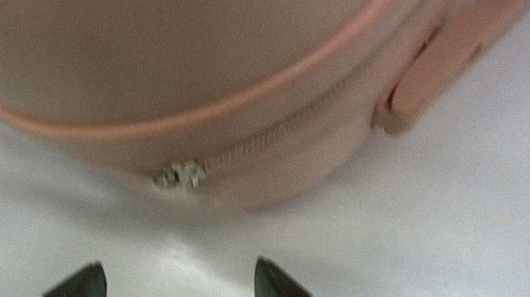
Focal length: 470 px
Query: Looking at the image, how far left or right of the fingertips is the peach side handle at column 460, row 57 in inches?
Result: 3.9 inches right
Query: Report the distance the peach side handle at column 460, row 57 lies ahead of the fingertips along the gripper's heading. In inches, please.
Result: 2.6 inches
